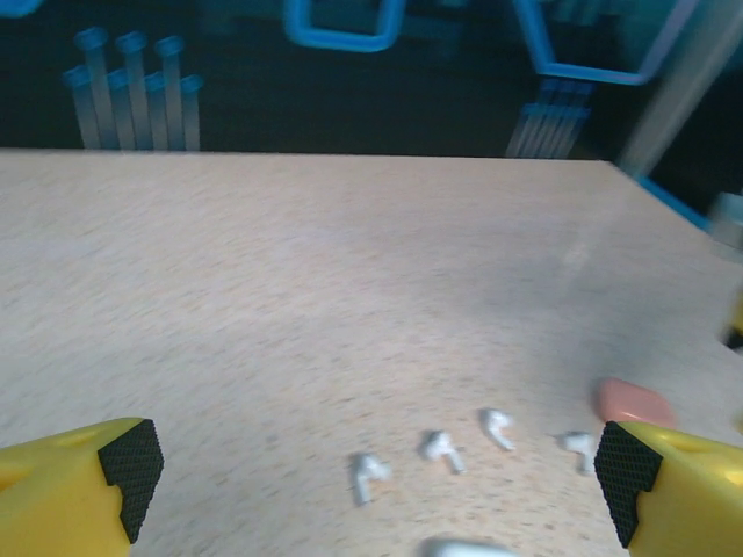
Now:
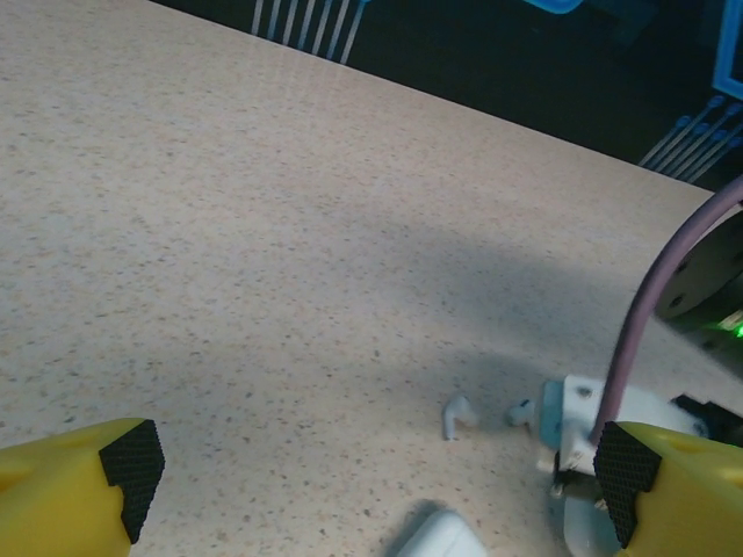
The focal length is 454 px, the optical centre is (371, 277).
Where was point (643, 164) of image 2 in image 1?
[515, 155]
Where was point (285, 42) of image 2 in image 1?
[124, 148]
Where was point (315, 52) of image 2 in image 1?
[159, 149]
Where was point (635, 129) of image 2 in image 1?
[492, 128]
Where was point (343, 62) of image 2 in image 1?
[192, 150]
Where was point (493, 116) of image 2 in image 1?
[358, 155]
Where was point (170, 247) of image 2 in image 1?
[21, 403]
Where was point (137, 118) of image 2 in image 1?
out of view
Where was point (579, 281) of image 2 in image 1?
[473, 288]
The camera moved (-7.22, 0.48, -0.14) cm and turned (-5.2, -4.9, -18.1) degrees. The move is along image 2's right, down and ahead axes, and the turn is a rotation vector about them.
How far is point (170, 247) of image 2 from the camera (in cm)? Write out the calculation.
Match in image 1: (21, 403)
Lens distortion: small
Without the rotation = (21, 403) rotated by (5.2, 4.9, 18.1) degrees = (68, 254)
Parallax in x = 68 − 170 = -102 px
Pixels from centre = 68 − 371 = -303 px
Depth = (focal length × move right − pixels from centre × move ahead) ÷ parallax = (454 × (-7.22) − (-303) × (-0.14)) ÷ (-102) = (-3277.88 − 42.42) ÷ (-102) = -3320.3 ÷ (-102) = 32.6 cm
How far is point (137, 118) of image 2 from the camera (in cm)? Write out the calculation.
Match in image 1: out of view, so can't triangulate
Depth ≈ 38.2 cm
